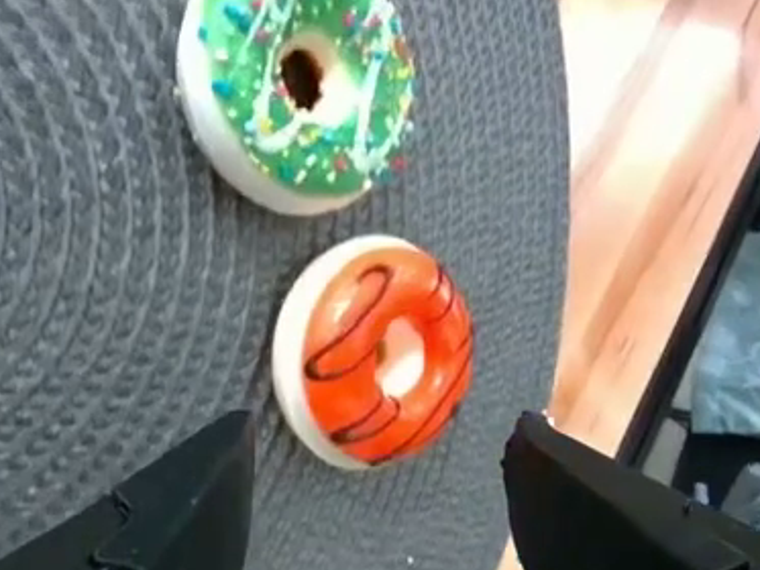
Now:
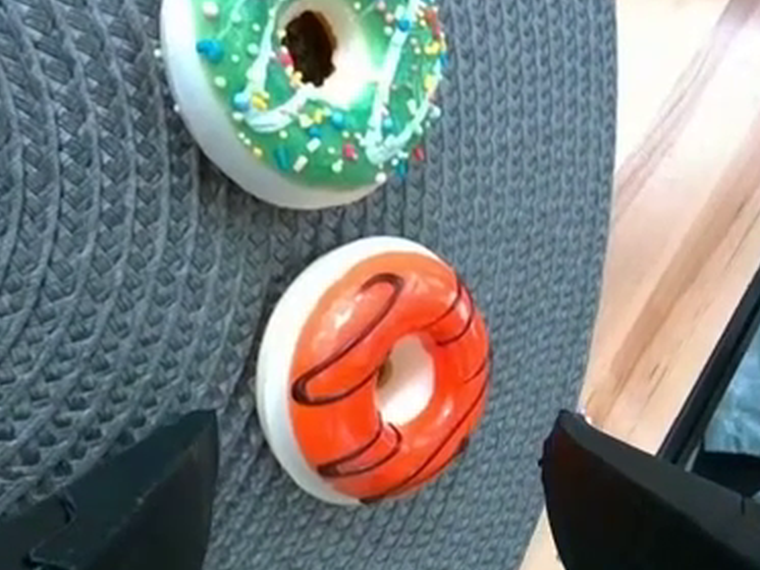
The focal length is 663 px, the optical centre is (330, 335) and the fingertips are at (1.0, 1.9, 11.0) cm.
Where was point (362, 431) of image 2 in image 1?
[366, 402]
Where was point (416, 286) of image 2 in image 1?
[403, 274]
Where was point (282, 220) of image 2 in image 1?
[285, 228]
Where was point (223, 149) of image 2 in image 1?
[236, 169]
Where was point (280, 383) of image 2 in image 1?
[293, 364]
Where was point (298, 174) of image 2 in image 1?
[299, 186]
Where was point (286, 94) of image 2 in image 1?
[285, 120]
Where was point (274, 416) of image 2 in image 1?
[289, 393]
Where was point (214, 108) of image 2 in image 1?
[228, 136]
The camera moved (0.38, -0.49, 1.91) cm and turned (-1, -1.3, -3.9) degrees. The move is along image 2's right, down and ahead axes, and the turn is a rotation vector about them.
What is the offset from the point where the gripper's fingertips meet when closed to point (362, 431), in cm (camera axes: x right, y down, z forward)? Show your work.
Same point in image 1: (366, 402)
Lens distortion: small
With the camera's turn undone = (366, 402) rotated by (1, 1.3, 3.9) degrees = (377, 393)
Shift in y = 393 − 431 = -38 px
Pixels from centre = 393 − 335 = 58 px
Depth = (focal length × move down − pixels from centre × move ahead) ÷ shift = (663 × (-0.49) − 58 × 1.91) ÷ (-38) = (-324.87 − 110.78) ÷ (-38) = -435.65 ÷ (-38) = 11.5 cm
Right of the camera = (x − centre x) × depth ÷ focal length = (362 − 330) × 11.5 ÷ 663 = 0.6 cm
Down from the camera = (y − centre y) × depth ÷ focal length = (431 − 335) × 11.5 ÷ 663 = 1.7 cm
Offset = (right, down, depth) − fingertips = (0.6, 1.7, 11.5) − (1.0, 1.9, 11.0) = (-0.4, -0.2, 0.5) cm
Between the fingers? maybe
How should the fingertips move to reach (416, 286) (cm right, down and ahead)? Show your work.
Same point in image 1: (403, 274)
Lens distortion: small
With the camera's turn undone = (403, 274) rotated by (1, 1.3, 3.9) degrees = (423, 268)
Shift in y = 268 − 286 = -18 px
Pixels from centre = 268 − 335 = -67 px
Depth = (focal length × move down − pixels from centre × move ahead) ÷ shift = (663 × (-0.49) − (-67) × 1.91) ÷ (-18) = (-324.87 − (-127.97)) ÷ (-18) = -196.9 ÷ (-18) = 10.9 cm
Right of the camera = (x − centre x) × depth ÷ focal length = (416 − 330) × 10.9 ÷ 663 = 1.4 cm
Down from the camera = (y − centre y) × depth ÷ focal length = (286 − 335) × 10.9 ÷ 663 = -0.8 cm
Offset = (right, down, depth) − fingertips = (1.4, -0.8, 10.9) − (1.0, 1.9, 11.0) = (0.4, -2.7, -0.1) cm
Between the fingers? no
